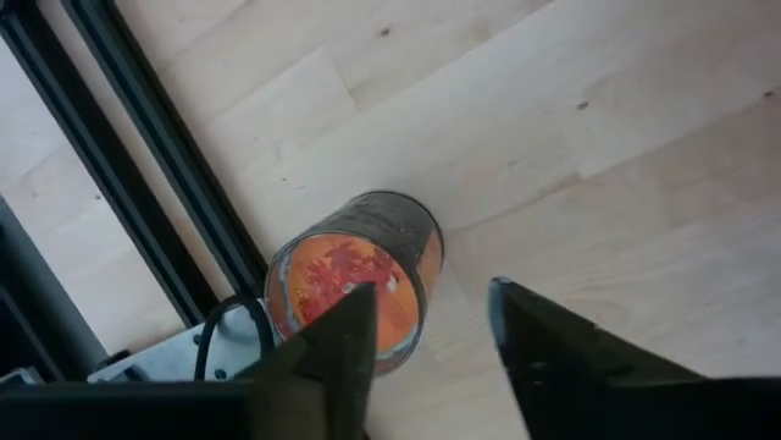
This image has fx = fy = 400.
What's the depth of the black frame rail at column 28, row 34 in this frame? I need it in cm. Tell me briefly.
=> The black frame rail at column 28, row 34 sits about 24.4 centimetres away.
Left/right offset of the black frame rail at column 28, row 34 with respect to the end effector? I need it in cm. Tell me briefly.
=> 23.8 centimetres to the left or so.
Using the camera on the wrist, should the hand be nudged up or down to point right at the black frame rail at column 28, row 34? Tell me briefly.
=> Go up.
